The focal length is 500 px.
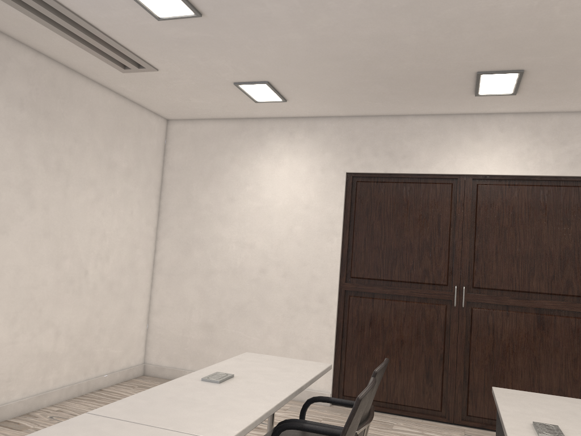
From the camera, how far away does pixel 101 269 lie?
492cm

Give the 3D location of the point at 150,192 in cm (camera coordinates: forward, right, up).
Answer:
(564, -157, 29)

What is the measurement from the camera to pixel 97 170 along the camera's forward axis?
4815mm

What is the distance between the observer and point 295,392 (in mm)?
2411

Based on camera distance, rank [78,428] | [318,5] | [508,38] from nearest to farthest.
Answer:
1. [78,428]
2. [318,5]
3. [508,38]

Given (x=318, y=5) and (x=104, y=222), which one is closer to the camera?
(x=318, y=5)

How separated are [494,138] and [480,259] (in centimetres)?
114

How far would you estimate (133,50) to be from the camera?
392 cm

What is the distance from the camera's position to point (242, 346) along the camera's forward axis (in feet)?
17.5

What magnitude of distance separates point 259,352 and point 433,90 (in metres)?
3.08

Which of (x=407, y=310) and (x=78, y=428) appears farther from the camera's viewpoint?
(x=407, y=310)

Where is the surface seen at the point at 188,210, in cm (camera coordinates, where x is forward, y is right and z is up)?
(570, -115, 9)

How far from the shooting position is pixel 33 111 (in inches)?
160

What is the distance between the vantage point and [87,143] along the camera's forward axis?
4.67m

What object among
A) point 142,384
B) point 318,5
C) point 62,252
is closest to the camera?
point 318,5

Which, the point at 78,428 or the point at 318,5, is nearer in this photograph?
the point at 78,428

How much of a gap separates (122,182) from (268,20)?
8.72 feet

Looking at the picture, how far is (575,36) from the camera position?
315 centimetres

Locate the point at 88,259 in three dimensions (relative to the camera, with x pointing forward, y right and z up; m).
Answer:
(4.74, -1.91, -0.39)

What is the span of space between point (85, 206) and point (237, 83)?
1.81m

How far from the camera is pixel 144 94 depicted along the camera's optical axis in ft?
16.4

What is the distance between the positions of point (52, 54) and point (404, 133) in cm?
325

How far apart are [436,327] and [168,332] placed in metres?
2.88
